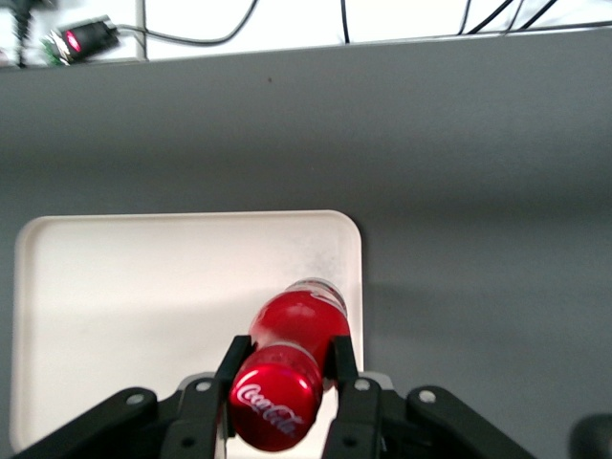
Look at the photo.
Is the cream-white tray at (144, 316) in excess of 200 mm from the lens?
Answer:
Yes.
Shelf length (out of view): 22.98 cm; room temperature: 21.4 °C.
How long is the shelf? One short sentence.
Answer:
The shelf is 22.98 cm long.
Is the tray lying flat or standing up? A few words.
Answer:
Lying flat
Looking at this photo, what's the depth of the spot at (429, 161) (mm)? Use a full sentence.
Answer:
The estimated depth of the spot at (429, 161) from the camera is 395 mm.
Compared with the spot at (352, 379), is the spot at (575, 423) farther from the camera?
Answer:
Yes.
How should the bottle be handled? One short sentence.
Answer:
Grip it firmly but gently so it doesn't slip or get crushed.
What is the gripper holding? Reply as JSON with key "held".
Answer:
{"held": "red Coca-Cola bottle"}
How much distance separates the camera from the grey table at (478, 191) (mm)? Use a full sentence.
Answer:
The image puts the grey table at (478, 191) at a depth of 390 mm.
